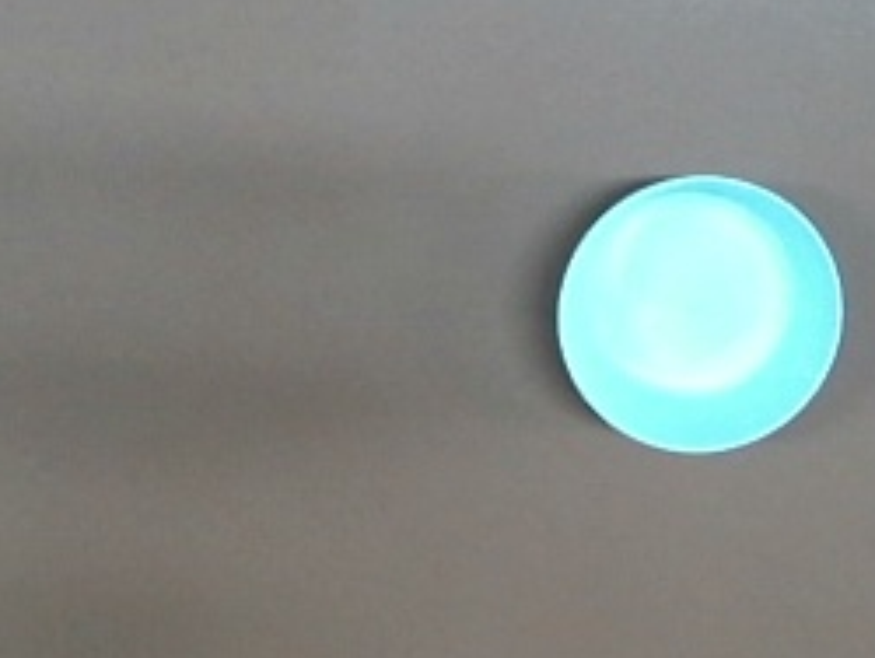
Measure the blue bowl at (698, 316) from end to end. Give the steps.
True size ≈ 12.5 cm
Opposite edges: (554, 315), (845, 315)
Size in the image = 845 - 554 = 291 px
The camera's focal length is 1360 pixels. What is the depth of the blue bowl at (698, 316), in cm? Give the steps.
Depth = focal length * true size / size in the image = 1360 * 12.5 / 291 = 58.4 cm
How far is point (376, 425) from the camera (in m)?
0.621
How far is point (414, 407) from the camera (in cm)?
61.8
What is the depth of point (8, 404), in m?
0.620
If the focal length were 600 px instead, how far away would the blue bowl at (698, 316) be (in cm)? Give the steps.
Depth = focal length * true size / size in the image = 600 * 12.5 / 291 = 25.8 cm
